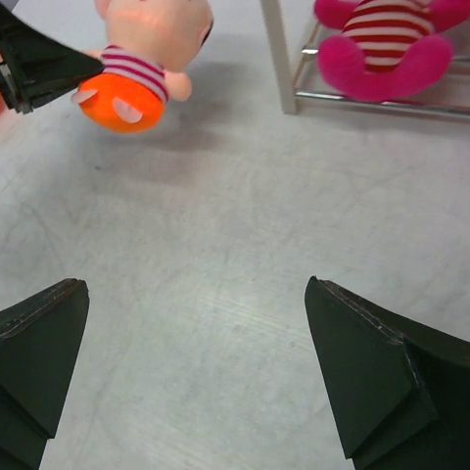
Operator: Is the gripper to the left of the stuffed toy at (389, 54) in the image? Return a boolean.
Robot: true
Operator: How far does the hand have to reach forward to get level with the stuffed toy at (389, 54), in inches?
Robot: 10 inches ahead.
